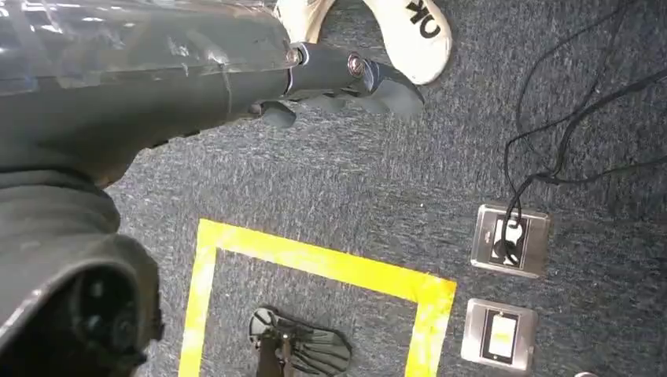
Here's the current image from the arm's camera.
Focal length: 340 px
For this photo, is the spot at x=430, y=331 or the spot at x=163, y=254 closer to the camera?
the spot at x=430, y=331
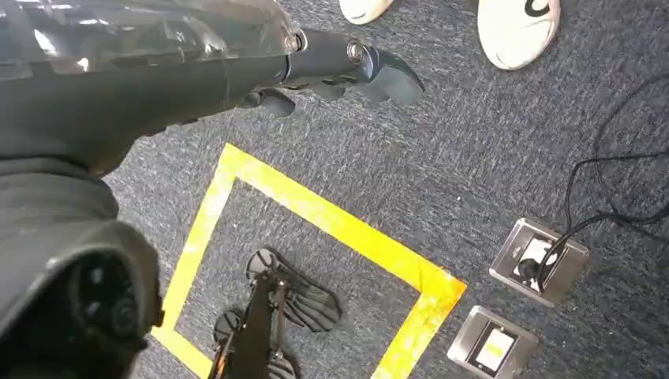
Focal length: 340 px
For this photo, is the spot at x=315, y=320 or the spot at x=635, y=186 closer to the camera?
the spot at x=635, y=186
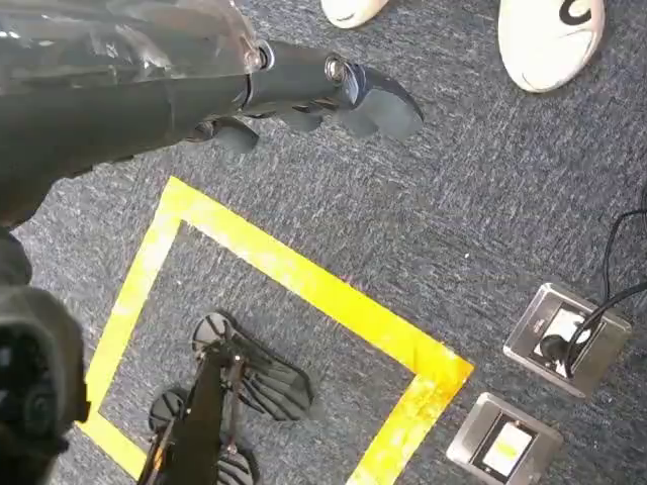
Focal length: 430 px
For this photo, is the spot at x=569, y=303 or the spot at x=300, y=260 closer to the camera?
the spot at x=569, y=303
